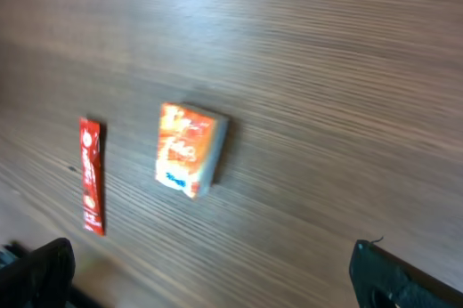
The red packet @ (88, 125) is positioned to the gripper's left.
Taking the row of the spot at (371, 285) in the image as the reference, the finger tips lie above it.
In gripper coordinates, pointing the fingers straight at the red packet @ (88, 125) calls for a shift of 5.5 in to the left and 1.6 in down.
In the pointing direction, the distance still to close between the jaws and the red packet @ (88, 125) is 9.0 in.
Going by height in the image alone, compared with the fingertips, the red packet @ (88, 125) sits higher.
